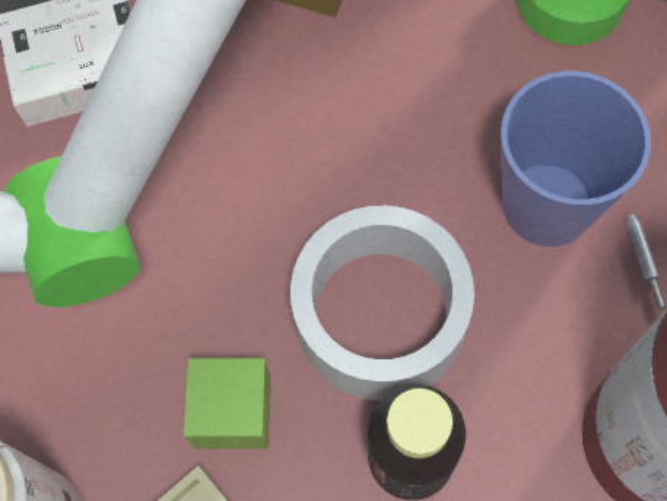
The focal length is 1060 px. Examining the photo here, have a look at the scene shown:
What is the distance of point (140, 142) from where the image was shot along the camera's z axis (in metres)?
0.480

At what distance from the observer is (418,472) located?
1.674 ft

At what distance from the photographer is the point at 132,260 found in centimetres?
52.8

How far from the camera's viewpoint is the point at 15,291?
24.67 inches

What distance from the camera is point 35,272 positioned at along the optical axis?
51.4 centimetres

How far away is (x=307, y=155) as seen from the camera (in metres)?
0.652

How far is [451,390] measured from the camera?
599 millimetres

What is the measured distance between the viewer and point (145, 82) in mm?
457

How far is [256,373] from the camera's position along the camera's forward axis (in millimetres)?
564
